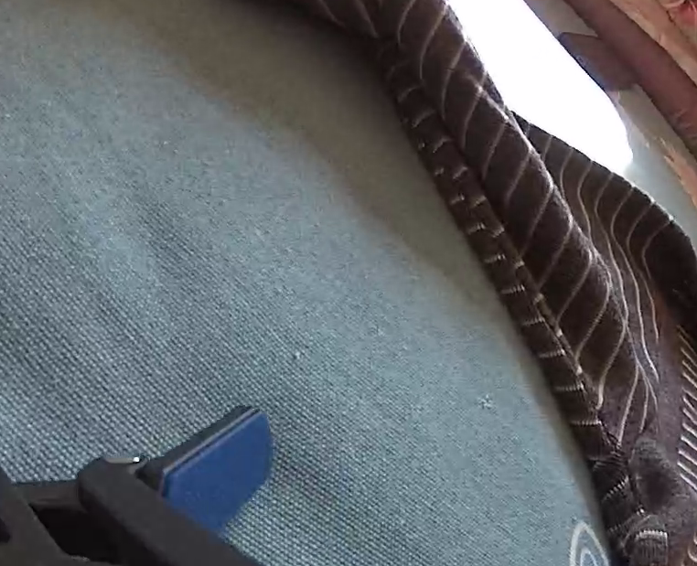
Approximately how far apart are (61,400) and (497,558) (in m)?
0.125

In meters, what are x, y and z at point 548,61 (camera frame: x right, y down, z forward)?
(0.163, -0.186, 0.535)

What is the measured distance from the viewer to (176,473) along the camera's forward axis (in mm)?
104

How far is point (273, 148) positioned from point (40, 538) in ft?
0.547

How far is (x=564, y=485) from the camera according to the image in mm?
223

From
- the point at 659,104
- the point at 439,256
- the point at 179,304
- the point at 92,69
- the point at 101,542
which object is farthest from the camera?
the point at 659,104

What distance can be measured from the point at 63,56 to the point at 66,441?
0.112 meters

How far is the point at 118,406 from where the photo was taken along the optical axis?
0.458 ft

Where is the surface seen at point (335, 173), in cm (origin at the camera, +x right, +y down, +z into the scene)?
(-0.5, -3.8, 23.9)

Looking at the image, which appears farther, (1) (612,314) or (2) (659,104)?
(2) (659,104)

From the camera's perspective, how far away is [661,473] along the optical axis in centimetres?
23.4

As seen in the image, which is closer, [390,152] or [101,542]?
[101,542]

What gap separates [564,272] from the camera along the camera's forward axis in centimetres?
26.9

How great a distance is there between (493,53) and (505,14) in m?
0.108

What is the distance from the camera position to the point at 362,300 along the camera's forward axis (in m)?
0.211

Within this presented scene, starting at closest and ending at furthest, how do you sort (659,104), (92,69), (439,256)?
1. (92,69)
2. (439,256)
3. (659,104)

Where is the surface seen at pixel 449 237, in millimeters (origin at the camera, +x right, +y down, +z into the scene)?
(39, -18, 265)

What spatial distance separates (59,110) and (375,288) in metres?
0.111

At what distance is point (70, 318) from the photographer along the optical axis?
14.3 centimetres

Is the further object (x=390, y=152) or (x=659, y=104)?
(x=659, y=104)

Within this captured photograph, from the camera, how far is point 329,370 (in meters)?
0.186

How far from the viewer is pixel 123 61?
19.7 cm

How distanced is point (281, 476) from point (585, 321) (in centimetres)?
16.1
